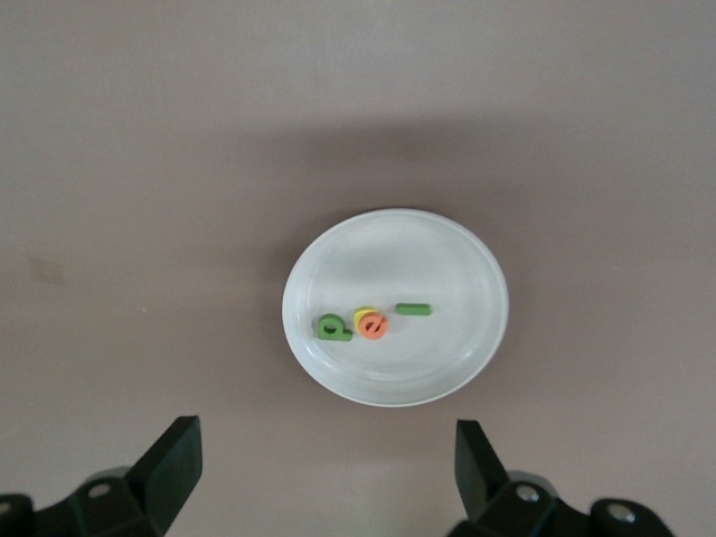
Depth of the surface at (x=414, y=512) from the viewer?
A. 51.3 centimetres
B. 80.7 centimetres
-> A
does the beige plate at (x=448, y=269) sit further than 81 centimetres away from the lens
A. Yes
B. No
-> B
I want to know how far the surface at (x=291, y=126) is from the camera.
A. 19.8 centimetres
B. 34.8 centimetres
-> B
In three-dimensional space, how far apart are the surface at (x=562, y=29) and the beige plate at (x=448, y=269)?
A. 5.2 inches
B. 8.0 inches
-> B
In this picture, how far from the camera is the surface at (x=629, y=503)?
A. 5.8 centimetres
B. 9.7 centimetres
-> B
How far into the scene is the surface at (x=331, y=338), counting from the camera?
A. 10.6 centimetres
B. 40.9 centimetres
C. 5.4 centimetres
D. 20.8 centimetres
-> B
